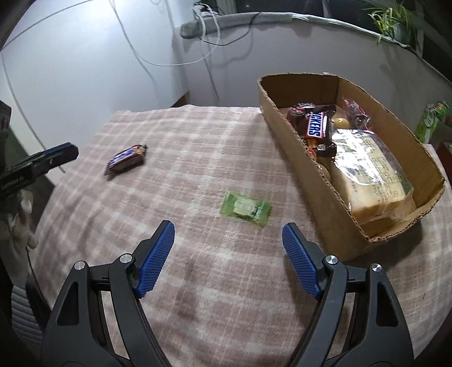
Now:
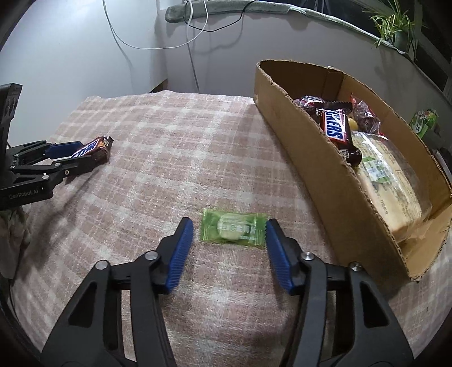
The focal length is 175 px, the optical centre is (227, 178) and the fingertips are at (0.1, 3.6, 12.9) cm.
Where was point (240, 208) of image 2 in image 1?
[244, 192]
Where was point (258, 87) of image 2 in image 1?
[261, 99]
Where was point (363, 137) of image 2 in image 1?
[346, 133]
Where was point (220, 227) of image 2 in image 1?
[235, 205]
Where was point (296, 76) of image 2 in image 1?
[295, 86]
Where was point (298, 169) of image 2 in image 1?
[292, 163]
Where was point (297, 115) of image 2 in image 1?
[282, 123]
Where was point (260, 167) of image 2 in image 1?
[261, 163]
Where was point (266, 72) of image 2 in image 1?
[264, 88]
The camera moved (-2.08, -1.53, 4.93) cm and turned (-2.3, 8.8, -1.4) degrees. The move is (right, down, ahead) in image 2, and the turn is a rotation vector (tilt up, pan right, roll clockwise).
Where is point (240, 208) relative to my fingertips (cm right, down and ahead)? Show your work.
Match in image 1: (244, 192)
Lens distortion: small
With the camera's turn undone = (244, 192) rotated by (2.3, -8.8, 1.4) degrees = (217, 185)
Shift in x = 217 − 240 = -23 px
Pixels from centre = 217 − 227 = -10 px
Depth = (focal length × move right − pixels from centre × move ahead) ÷ shift = (175 × (-2.08) − (-10) × 4.93) ÷ (-23) = (-364 − (-49.3)) ÷ (-23) = -314.7 ÷ (-23) = 13.7 cm
Right of the camera = (x − centre x) × depth ÷ focal length = (240 − 227) × 13.7 ÷ 175 = 1.0 cm
Down from the camera = (y − centre y) × depth ÷ focal length = (208 − 178) × 13.7 ÷ 175 = 2.3 cm
Offset = (right, down, depth) − fingertips = (1.0, 2.3, 13.7) − (0.1, 3.6, 12.9) = (0.9, -1.3, 0.8) cm
If I closed now, would that point be between the fingertips? maybe
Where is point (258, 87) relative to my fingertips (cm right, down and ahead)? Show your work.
Match in image 1: (261, 99)
Lens distortion: noticeable, but triangulation still works here
With the camera's turn undone = (261, 99) rotated by (2.3, -8.8, 1.4) degrees = (236, 92)
Shift in x = 236 − 258 = -22 px
Pixels from centre = 236 − 227 = 9 px
Depth = (focal length × move right − pixels from centre × move ahead) ÷ shift = (175 × (-2.08) − 9 × 4.93) ÷ (-22) = (-364 − 44.37) ÷ (-22) = -408.37 ÷ (-22) = 18.6 cm
Right of the camera ≈ 3.7 cm
Down from the camera ≈ -11.0 cm
Offset = (right, down, depth) − fingertips = (3.7, -11.0, 18.6) − (0.1, 3.6, 12.9) = (3.6, -14.6, 5.7) cm
If I closed now, would that point be between the fingertips? no
